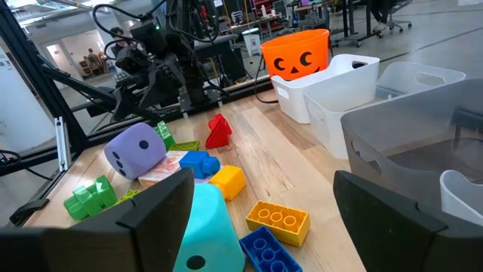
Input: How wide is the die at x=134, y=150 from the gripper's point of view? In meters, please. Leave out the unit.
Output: 0.094
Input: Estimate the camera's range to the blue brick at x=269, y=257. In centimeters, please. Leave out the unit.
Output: 23.4
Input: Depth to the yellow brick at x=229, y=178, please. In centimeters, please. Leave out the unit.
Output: 34.5
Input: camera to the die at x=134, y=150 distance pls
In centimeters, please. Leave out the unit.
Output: 42.9
